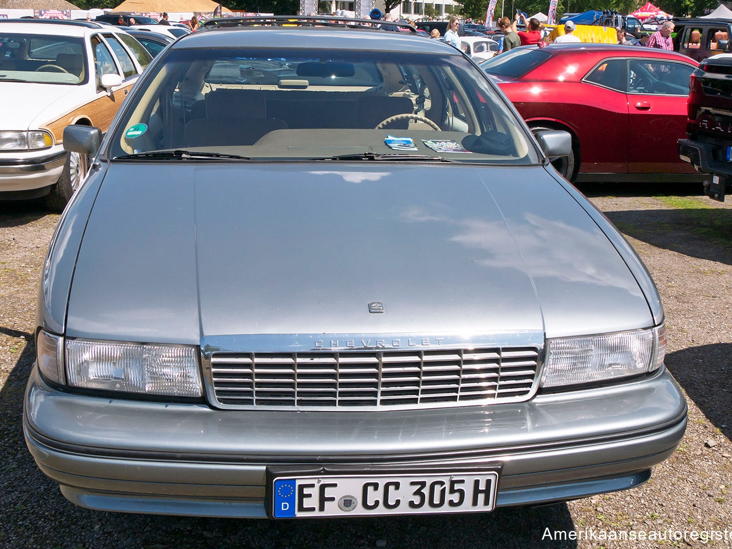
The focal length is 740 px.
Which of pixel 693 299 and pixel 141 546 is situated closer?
pixel 141 546

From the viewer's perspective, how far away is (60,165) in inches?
231

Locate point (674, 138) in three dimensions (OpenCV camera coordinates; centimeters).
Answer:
(299, -132, 717)

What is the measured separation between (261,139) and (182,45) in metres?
0.73

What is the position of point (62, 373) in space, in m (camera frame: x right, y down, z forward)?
(-0.81, 0.26, 1.95)

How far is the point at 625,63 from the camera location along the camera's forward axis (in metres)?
7.33

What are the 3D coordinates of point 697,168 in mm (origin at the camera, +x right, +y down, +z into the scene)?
(2694, -860, 6006)

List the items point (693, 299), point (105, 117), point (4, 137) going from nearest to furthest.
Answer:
point (693, 299)
point (4, 137)
point (105, 117)

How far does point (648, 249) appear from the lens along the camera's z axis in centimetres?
574

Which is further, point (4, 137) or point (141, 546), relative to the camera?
point (4, 137)

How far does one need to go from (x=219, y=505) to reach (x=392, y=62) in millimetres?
2179

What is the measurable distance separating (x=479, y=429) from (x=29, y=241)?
4.57m

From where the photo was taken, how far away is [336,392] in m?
1.92

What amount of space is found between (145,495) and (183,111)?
1.83 meters

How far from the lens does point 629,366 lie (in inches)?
83.0

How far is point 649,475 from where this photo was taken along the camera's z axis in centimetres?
213

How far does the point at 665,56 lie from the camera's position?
24.5 feet

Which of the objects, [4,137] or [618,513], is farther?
[4,137]

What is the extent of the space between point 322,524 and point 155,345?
910 mm

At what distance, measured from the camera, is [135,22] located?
27.1m

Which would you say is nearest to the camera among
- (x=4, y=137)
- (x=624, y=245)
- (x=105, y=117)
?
(x=624, y=245)

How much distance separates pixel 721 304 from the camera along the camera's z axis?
15.1 feet

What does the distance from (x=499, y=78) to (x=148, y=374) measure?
20.6 feet
